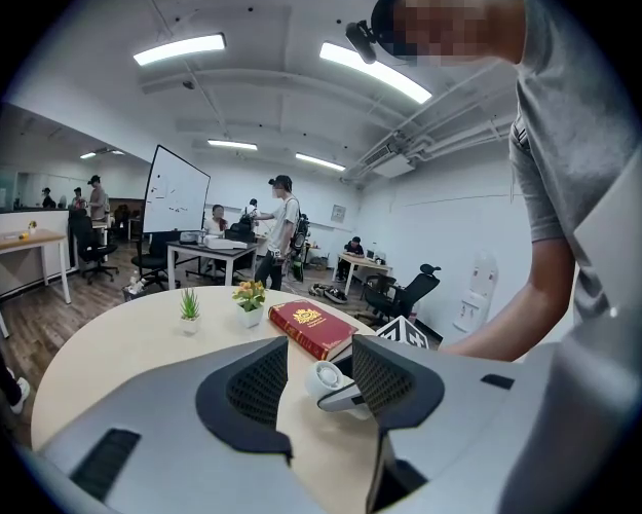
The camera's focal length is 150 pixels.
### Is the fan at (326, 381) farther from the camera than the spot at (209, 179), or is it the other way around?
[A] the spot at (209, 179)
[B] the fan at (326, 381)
[A]

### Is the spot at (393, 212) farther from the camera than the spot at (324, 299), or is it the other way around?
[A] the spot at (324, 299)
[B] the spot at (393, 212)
[B]

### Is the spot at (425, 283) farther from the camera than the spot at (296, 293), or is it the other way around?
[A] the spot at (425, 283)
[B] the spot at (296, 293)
[B]

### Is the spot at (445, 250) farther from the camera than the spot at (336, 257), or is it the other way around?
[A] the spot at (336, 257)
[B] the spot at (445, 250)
[A]

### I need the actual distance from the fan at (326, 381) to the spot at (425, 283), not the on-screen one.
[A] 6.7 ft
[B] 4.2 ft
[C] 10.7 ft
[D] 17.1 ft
[A]

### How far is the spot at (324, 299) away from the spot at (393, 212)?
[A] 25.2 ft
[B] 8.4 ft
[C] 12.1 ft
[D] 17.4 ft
[B]

